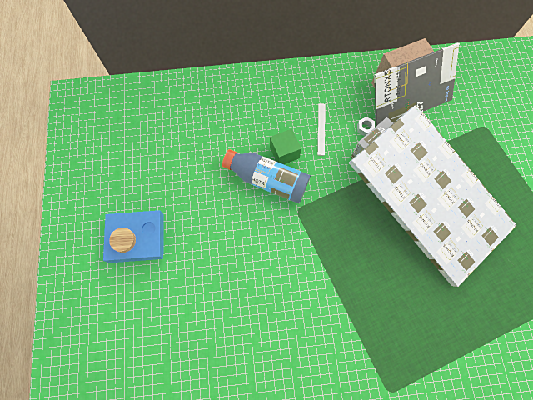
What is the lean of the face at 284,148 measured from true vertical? Around 90°
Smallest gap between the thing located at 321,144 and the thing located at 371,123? Around 5.5 centimetres
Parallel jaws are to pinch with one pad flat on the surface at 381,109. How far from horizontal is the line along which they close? Around 31°
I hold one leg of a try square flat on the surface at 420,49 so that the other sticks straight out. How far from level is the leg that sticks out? Around 90°
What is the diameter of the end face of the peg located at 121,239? Around 3.5 centimetres
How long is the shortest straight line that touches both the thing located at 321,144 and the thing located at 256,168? Around 5.1 centimetres
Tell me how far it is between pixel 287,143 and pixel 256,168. Around 6.7 centimetres
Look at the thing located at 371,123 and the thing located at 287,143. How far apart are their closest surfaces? Around 10.8 centimetres
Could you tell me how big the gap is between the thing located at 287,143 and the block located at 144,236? Around 19.7 centimetres
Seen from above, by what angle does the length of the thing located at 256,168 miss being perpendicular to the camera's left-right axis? Around 67°
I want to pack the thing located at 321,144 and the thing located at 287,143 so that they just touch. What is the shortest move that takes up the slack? Around 3.0 centimetres
